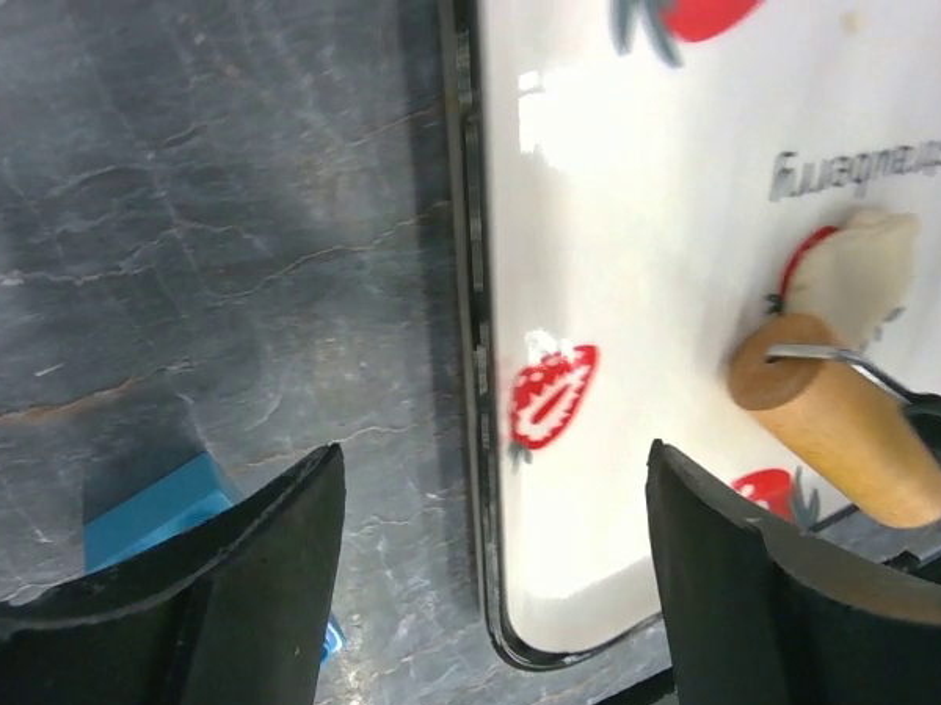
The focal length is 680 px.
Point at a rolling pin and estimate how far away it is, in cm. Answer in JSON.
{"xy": [811, 400], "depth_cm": 22.4}
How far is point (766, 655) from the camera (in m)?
0.08
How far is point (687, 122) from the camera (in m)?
0.20
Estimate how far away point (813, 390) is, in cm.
22.3
